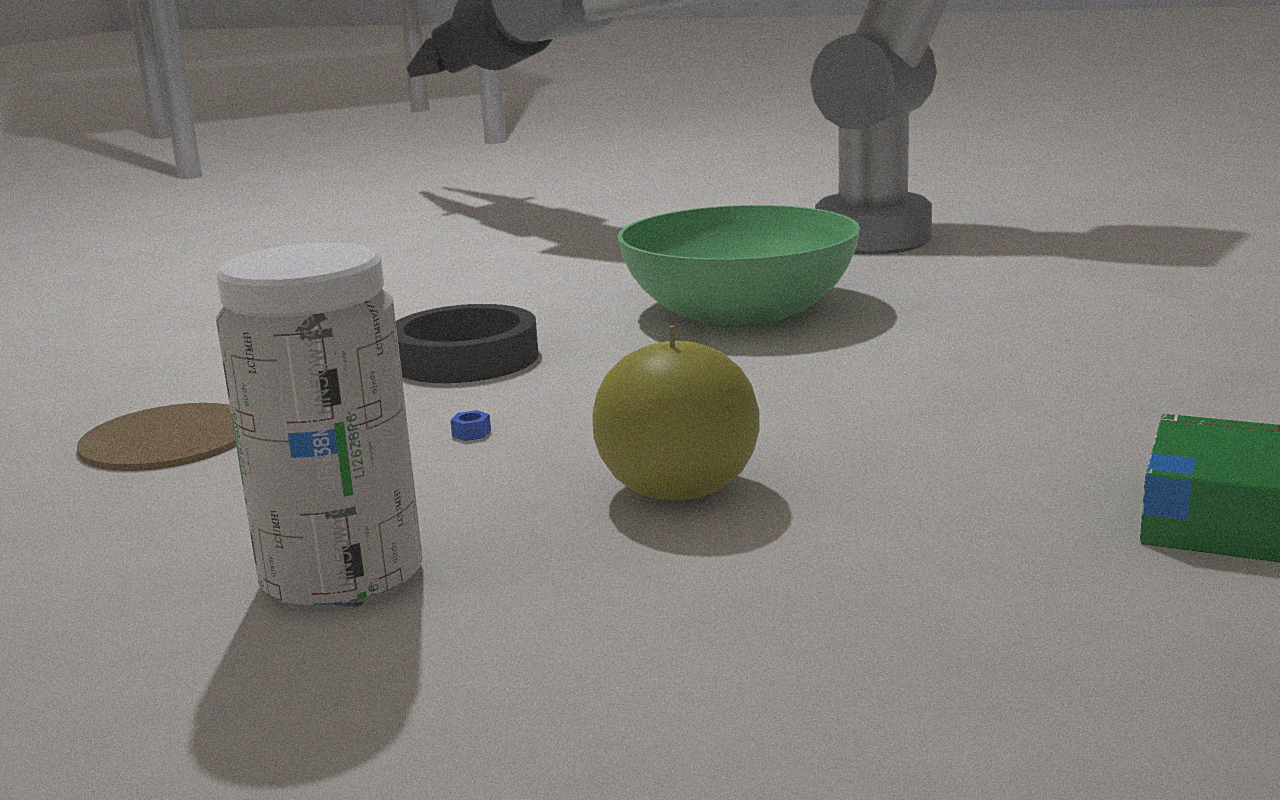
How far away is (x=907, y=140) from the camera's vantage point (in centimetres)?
110.5

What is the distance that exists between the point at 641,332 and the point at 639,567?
354 mm

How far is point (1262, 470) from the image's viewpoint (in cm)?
57.9

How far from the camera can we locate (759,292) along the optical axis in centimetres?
88.2

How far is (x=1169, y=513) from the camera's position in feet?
1.91

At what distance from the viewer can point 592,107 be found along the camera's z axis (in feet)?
6.64

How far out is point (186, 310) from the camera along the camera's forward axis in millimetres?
1044

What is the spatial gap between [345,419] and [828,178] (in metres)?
0.95

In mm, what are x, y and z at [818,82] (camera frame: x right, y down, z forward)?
(142, -252, 1083)

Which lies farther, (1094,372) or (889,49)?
(889,49)

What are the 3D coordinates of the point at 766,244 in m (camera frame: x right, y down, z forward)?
(0.094, -0.116, 1.017)

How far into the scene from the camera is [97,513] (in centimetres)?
68.3

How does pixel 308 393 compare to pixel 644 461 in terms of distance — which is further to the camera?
pixel 644 461

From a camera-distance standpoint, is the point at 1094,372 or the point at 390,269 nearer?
the point at 1094,372

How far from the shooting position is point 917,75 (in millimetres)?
1078

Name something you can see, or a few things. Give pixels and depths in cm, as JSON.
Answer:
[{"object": "bowl", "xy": [739, 279], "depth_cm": 87.4}, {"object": "jar", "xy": [319, 423], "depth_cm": 53.9}]

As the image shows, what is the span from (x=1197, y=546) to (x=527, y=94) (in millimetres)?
1774

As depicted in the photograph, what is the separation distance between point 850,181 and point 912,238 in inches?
2.69
